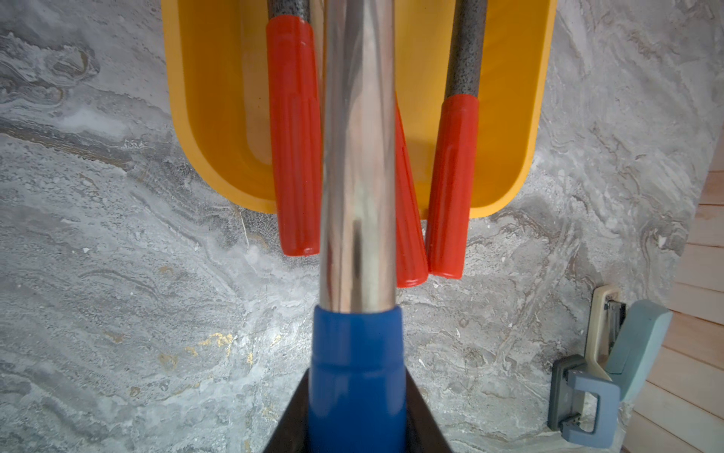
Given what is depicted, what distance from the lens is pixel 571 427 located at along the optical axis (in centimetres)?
35.3

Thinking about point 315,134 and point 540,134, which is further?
point 540,134

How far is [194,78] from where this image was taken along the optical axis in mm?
140

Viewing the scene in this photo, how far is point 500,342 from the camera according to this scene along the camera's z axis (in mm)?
322

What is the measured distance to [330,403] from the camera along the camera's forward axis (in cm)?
5.5

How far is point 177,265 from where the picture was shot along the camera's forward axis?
204 millimetres

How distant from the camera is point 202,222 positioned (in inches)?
8.06

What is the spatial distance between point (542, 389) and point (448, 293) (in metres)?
0.231

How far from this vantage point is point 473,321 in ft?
0.993

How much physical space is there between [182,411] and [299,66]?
273 mm

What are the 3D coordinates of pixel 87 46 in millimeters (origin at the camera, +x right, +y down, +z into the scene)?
(-179, -116, 169)

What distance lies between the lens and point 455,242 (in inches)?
6.18

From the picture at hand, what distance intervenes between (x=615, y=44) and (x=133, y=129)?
19.86 inches

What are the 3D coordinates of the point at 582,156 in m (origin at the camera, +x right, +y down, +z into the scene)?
(0.282, -0.088, 0.313)

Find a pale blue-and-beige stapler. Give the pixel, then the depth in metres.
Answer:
[635,341], 0.325 metres

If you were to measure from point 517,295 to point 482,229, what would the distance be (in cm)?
10.3

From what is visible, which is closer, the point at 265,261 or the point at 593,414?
the point at 265,261

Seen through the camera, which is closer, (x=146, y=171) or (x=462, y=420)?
(x=146, y=171)
